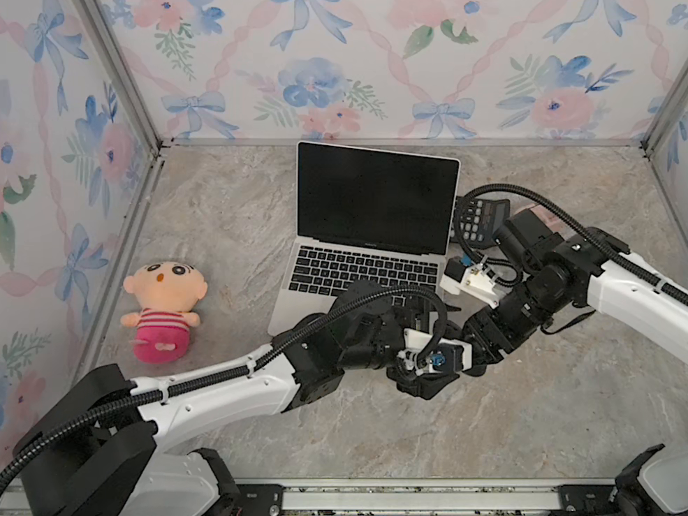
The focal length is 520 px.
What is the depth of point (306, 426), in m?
0.832
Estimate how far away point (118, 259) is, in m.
1.073
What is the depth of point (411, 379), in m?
0.680
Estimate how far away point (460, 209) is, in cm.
108.4
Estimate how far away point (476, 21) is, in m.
1.021
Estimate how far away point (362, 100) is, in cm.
117.5
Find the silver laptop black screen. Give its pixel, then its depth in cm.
(394, 237), 103.7 cm
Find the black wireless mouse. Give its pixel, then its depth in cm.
(425, 385), 69.6 cm
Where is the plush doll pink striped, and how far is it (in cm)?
(167, 295), 89.8 cm
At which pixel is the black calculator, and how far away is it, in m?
(480, 218), 1.061 m
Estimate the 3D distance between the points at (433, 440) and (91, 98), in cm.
87.9
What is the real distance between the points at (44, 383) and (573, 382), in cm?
88.4
